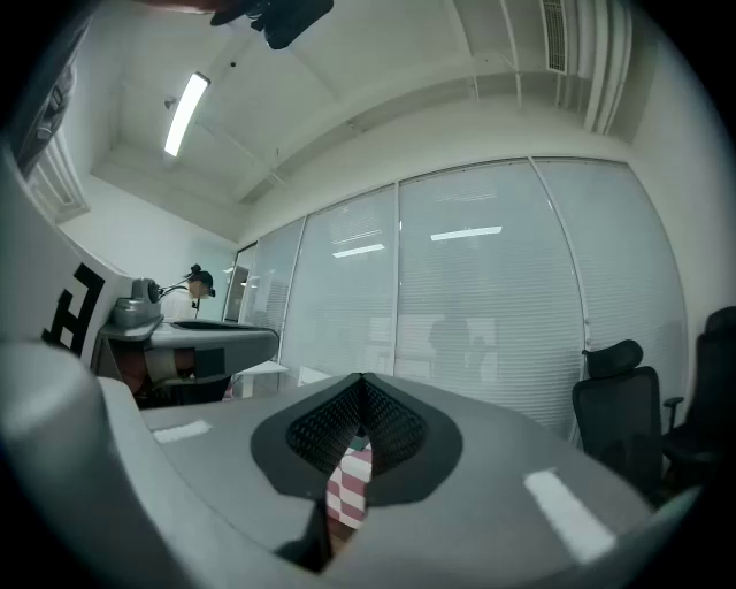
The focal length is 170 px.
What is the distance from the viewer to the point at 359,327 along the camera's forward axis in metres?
1.114

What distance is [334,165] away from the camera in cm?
179.4

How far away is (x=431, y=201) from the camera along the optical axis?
3.547ft

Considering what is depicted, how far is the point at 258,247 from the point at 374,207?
180.5 cm

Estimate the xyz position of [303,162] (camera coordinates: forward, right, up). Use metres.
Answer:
(2.192, -0.999, 1.956)

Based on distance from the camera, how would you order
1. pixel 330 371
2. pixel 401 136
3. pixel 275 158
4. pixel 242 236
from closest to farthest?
pixel 330 371
pixel 401 136
pixel 275 158
pixel 242 236

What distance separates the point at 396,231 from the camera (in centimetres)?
115.3

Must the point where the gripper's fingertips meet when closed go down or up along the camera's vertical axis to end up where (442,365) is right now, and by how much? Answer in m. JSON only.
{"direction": "down", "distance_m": 0.333}

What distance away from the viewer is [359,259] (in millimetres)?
1248

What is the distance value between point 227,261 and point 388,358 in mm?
3110

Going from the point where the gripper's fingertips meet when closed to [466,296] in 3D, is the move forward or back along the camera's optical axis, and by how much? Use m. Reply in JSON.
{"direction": "forward", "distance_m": 0.748}

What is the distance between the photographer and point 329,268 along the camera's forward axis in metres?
1.366

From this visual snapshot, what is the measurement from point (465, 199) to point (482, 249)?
37.5 cm

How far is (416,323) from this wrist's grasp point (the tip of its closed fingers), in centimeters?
89.8

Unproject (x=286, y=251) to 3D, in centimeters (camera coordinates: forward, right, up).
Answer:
(174.4, -88.1, 43.2)

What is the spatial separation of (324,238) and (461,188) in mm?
1157

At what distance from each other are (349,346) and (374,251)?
678mm

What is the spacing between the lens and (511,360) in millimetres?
670

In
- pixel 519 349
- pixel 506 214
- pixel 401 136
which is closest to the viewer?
pixel 519 349

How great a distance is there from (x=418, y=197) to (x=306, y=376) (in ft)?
4.852

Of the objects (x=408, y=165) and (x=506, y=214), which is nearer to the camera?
(x=506, y=214)

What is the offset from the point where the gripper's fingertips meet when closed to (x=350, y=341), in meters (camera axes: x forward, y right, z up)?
(1.012, -0.116, -0.275)

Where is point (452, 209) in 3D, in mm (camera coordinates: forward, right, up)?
(997, 539, 526)

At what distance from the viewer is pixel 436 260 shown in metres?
0.980

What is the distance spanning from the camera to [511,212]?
2.649ft

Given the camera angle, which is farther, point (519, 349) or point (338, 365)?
point (338, 365)
